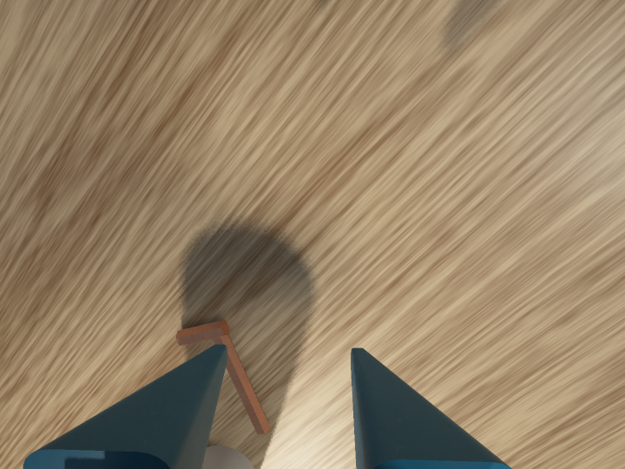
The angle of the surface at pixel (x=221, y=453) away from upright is 9 degrees.
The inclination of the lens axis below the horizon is 66 degrees.
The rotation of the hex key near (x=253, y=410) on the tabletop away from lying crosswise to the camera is 69 degrees.
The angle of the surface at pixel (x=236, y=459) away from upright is 9 degrees.
